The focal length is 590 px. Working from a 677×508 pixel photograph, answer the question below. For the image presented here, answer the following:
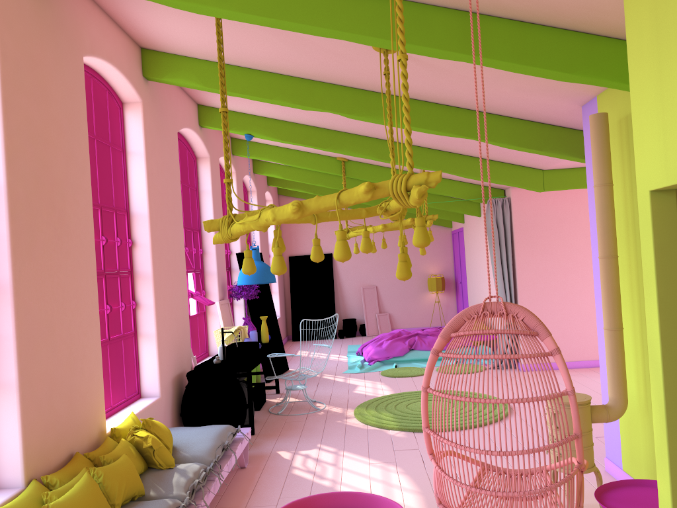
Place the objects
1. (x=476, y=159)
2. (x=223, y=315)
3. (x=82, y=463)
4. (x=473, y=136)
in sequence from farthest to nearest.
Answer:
1. (x=223, y=315)
2. (x=476, y=159)
3. (x=473, y=136)
4. (x=82, y=463)

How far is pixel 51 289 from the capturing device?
3795 millimetres

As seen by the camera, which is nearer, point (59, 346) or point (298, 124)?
point (59, 346)

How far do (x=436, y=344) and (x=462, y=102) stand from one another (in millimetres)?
3060

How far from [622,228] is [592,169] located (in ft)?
2.30

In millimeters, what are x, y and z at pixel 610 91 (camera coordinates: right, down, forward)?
(2041, -1268, 4398)

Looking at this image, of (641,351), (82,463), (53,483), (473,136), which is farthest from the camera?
(473,136)

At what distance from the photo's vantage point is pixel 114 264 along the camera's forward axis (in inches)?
209

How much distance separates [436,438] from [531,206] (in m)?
6.92

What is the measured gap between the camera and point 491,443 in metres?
5.83

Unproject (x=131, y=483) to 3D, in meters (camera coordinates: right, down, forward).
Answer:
(-1.29, 1.39, 3.67)

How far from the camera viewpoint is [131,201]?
5.72 m

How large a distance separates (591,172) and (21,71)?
425cm

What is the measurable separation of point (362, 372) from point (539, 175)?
4474mm

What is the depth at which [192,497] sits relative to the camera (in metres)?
4.01

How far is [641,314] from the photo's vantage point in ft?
13.6

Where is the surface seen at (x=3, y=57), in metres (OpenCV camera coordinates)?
(-1.96, -1.19, 3.43)

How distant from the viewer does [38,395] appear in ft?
11.7

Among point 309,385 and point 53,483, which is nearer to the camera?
point 53,483

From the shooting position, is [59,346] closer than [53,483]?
No

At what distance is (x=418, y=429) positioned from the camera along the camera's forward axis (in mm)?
6373

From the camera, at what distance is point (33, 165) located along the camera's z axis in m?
3.68

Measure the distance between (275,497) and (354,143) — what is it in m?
4.59
